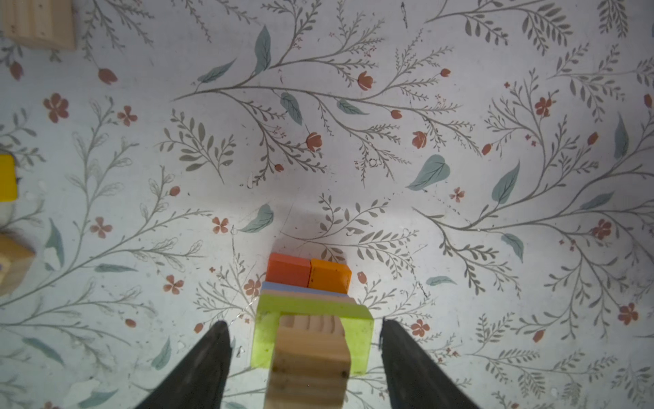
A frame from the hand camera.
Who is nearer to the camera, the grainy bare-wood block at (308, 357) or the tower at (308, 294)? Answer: the grainy bare-wood block
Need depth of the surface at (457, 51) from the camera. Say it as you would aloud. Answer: six inches
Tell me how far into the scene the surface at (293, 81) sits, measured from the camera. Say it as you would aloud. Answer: six inches
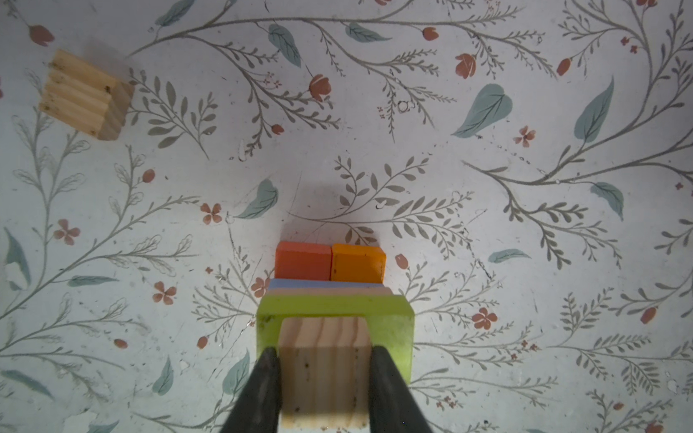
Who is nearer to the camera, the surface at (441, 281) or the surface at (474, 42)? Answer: the surface at (474, 42)
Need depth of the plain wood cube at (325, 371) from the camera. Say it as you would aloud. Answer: three inches
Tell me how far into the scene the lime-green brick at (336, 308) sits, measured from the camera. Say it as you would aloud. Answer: four inches
